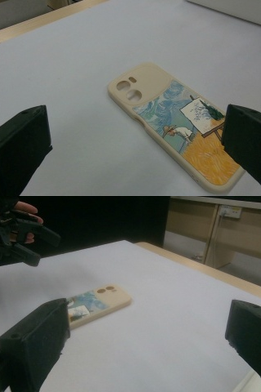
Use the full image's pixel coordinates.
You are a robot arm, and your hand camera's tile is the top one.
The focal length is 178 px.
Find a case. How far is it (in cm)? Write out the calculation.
Position in the image: (177, 123)
Edges: (131, 69), (240, 176)
Size in the image = √((240 - 131)² + (176 - 69)²) = 153 px
Real size ≈ 17.1 cm
Depth = focal length · real size / size in the image = 178 · 17.1 / 153 = 19.9 cm
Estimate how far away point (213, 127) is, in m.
0.188
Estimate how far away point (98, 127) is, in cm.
20.6
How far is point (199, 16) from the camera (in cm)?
36.4
